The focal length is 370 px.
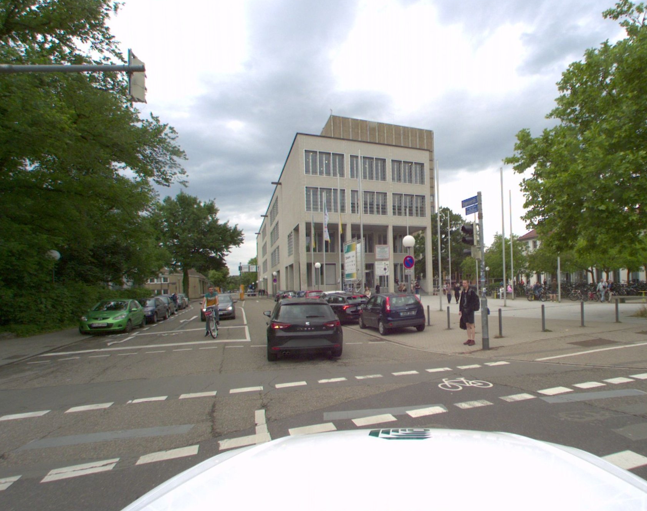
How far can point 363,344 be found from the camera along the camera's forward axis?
10872 mm

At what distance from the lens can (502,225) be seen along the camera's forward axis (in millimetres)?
25350

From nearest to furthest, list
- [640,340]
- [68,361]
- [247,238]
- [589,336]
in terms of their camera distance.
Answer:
[640,340] < [589,336] < [68,361] < [247,238]

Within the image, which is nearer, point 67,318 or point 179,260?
point 67,318

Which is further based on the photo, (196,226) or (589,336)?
(196,226)

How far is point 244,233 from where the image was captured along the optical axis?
70.2 meters

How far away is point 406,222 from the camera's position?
46.8 metres

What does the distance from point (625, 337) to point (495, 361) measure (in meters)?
4.75

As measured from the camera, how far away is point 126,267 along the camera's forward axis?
33.1m

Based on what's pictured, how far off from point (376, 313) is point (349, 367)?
620 cm

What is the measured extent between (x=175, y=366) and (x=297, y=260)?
40.4m

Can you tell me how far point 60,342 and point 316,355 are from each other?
36.8 ft

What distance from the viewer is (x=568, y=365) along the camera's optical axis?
635 centimetres

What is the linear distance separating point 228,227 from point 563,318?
59.3 m

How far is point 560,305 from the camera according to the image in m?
24.0

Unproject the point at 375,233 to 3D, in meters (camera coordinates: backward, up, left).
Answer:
(-51.69, 3.06, -7.62)

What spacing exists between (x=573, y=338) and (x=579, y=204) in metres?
4.59

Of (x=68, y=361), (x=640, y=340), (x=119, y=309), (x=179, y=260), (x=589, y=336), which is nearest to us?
(x=640, y=340)

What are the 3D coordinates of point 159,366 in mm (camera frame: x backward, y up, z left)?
(-8897, -2450, 3501)

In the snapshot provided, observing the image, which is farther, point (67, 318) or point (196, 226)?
point (196, 226)

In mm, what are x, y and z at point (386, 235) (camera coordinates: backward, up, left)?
(-52493, 2829, -9372)

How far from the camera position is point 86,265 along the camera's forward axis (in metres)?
28.0

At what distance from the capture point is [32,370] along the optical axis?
32.1 ft
